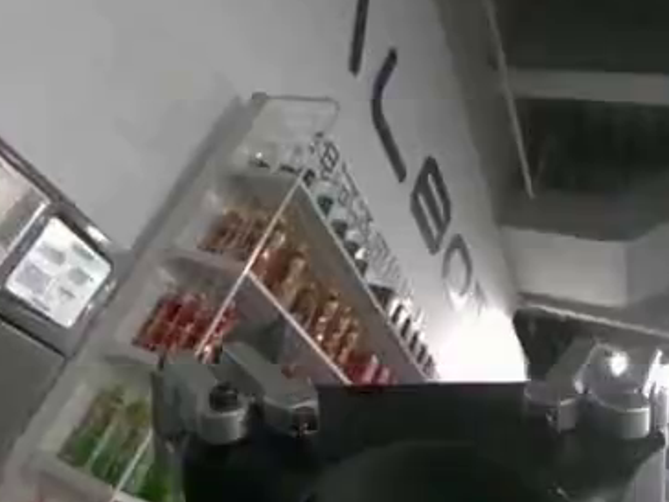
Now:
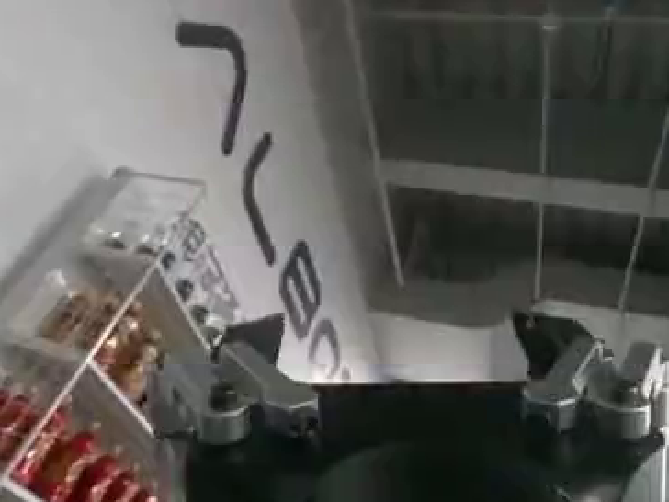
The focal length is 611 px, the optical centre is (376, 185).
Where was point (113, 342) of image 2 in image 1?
[265, 255]
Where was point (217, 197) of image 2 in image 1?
[348, 116]
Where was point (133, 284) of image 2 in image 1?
[279, 200]
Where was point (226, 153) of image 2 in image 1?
[354, 71]
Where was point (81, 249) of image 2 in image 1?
[230, 170]
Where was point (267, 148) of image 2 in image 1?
[393, 63]
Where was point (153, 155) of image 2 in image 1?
[287, 77]
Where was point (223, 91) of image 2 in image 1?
[346, 9]
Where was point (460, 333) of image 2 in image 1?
[596, 246]
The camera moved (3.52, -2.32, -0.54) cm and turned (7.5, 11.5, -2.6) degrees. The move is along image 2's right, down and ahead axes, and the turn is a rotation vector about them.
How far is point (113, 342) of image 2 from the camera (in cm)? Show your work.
Match in image 1: (265, 255)
Lens distortion: small
Without the rotation = (265, 255) rotated by (-7.5, -11.5, 2.6) degrees = (122, 336)
Shift in x = 122 - 113 = 9 px, too small to triangulate
Depth by eye: about 175.4 cm
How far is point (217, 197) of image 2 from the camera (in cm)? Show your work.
Match in image 1: (348, 116)
Lens distortion: small
Without the rotation = (348, 116) rotated by (-7.5, -11.5, 2.6) degrees = (224, 192)
Shift in x = 224 - 217 = 7 px, too small to triangulate
Depth by eye: about 276.1 cm
